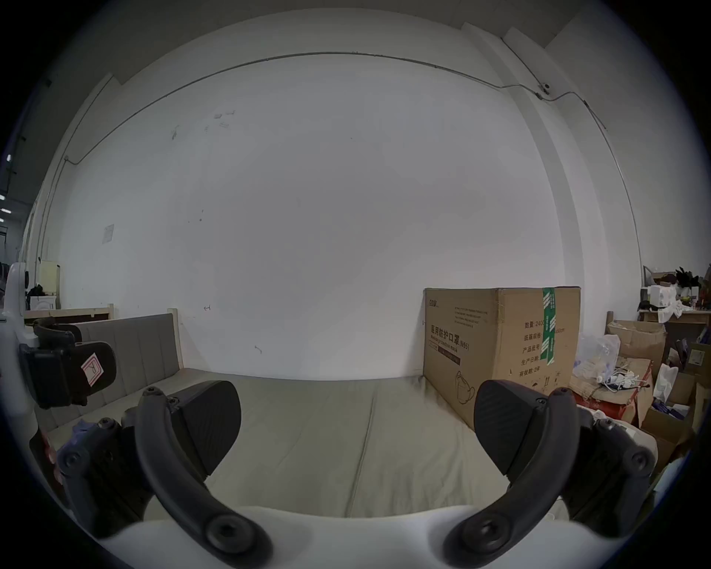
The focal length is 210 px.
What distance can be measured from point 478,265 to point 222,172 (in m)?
1.726

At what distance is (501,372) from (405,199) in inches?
39.02

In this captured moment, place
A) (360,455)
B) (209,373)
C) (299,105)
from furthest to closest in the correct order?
1. (299,105)
2. (209,373)
3. (360,455)

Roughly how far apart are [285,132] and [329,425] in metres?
1.608

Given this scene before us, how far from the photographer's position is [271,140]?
1.088 m

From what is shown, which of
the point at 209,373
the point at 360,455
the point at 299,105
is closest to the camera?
the point at 360,455

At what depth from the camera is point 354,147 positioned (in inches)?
43.98

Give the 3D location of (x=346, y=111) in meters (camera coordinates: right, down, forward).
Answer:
(-0.062, -1.186, 1.121)

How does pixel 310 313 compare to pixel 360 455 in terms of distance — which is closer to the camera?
pixel 360 455

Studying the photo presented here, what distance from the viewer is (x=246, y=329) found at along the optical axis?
105.3cm

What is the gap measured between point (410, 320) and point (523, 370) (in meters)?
0.659

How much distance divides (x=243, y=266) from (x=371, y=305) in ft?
2.425

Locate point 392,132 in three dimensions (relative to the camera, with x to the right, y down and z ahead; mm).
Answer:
(243, -1000, 1131)

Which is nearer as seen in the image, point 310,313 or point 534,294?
point 534,294

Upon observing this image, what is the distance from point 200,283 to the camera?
103.9 cm

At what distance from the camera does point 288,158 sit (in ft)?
3.583

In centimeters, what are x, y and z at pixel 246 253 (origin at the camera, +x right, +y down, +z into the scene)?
(-60.7, -17.2, 106.4)

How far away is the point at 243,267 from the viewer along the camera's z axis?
1061mm

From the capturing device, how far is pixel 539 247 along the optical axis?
1.179 meters

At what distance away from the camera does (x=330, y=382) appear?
1.030 metres

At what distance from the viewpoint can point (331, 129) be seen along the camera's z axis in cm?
111.2

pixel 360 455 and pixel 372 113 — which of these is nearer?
pixel 360 455

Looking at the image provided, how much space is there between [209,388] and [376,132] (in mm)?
1487
